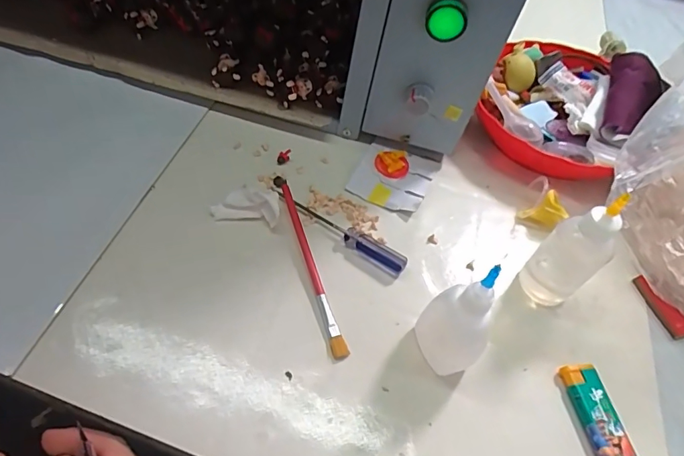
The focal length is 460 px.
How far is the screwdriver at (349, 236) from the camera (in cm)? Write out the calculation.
Opposite edges: (295, 205), (404, 269)
Actual size parallel to the image plane ≈ 10.0 cm
Size in pixels = √((404 − 295)² + (269 − 205)²) = 126 px
Depth = focal length × actual size / size in pixels = 460 × 10.0 / 126 = 36.5 cm
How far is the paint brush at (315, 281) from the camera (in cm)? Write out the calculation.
Opposite edges: (282, 177), (342, 359)
Actual size parallel to the image plane ≈ 14.3 cm
Size in pixels = √((342 − 282)² + (359 − 177)²) = 192 px
Depth = focal length × actual size / size in pixels = 460 × 14.3 / 192 = 34.3 cm
